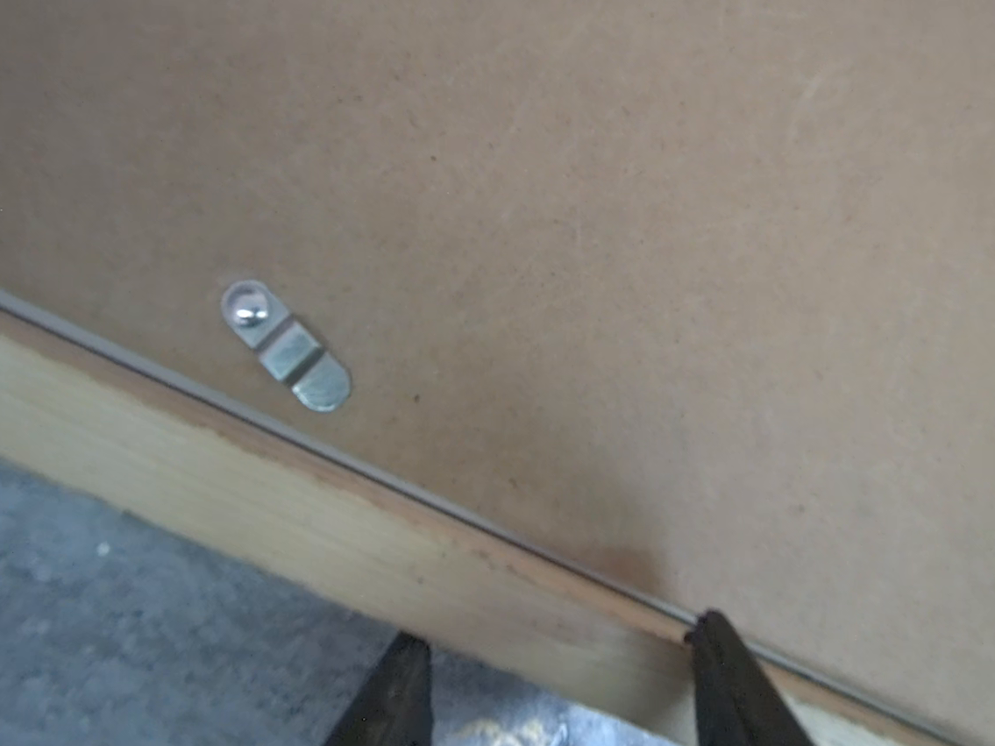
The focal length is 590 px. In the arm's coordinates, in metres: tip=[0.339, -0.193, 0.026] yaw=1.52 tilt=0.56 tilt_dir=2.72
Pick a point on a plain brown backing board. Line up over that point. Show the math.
Plain brown backing board: at (807, 153)
Spot straight below the gripper: (554, 656)
Gap right in the image: about 0.050 m
Gap up in the image: about 0.080 m
Image right, in the arm's axes = (cos(yaw), sin(yaw)) = (cos(1.52), sin(1.52)) = (0.051, 0.999)
Image up, in the arm's axes = (-sin(yaw), cos(yaw)) = (-0.999, 0.051)
Move = gap right * image right + gap up * image up = 0.050 * (0.051, 0.999) + 0.080 * (-0.999, 0.051) = (-0.077, 0.054) m
New position = tip + move = (0.339, -0.193) + (-0.077, 0.054) = (0.262, -0.139) m
Length of the move = sqrt((-0.077)^2 + 0.054^2) = 0.094 m
Lined up before moving (within 0.02 m)? 0.094 >= 0.02, so no
